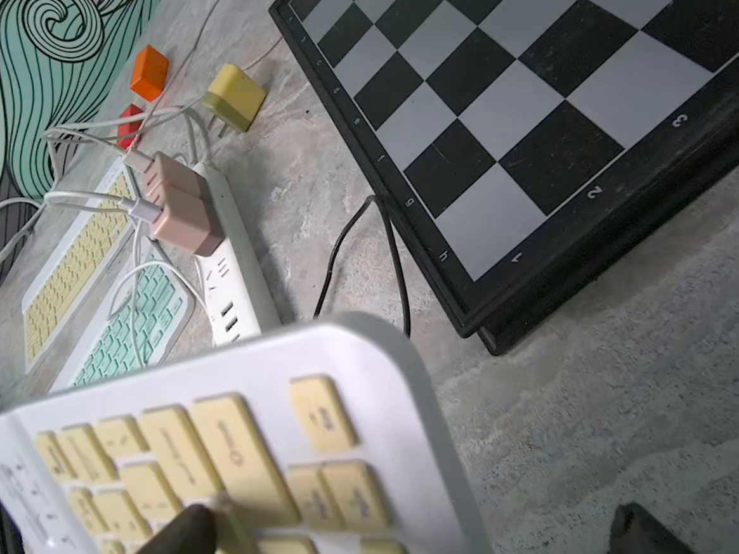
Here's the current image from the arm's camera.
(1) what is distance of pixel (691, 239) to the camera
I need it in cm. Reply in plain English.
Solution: Relative to the camera, pixel (691, 239) sits at a depth of 18.1 cm.
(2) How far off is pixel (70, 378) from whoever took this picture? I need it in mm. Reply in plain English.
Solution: The distance between the lens and pixel (70, 378) is 484 mm.
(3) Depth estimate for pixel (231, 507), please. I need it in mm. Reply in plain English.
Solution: Seen from the camera, pixel (231, 507) lies at a depth of 94 mm.
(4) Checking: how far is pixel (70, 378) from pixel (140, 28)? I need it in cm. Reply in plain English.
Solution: Taking depth into account, pixel (70, 378) and pixel (140, 28) are 59.7 cm apart.
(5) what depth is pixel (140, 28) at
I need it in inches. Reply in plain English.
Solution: The distance between the lens and pixel (140, 28) is 31.0 in.
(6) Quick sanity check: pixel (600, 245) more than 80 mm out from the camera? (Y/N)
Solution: Y.
